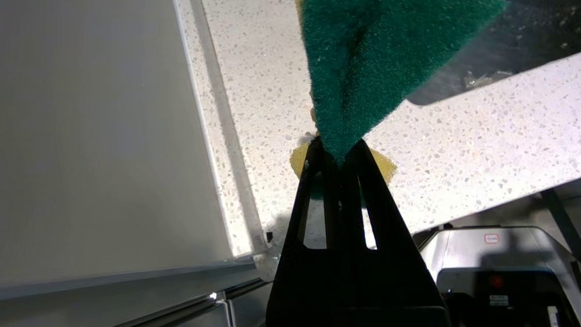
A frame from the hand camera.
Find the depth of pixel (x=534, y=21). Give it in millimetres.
Approx. 505 mm.
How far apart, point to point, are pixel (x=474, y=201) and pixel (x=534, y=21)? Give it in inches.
Approx. 16.6 in.
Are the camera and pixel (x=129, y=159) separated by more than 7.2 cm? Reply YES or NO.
YES.
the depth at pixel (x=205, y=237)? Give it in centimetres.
Approx. 20.8 cm.
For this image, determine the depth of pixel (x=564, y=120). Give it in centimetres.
Approx. 26.3 cm.
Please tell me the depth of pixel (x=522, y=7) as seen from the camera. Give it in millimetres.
Approx. 514 mm.
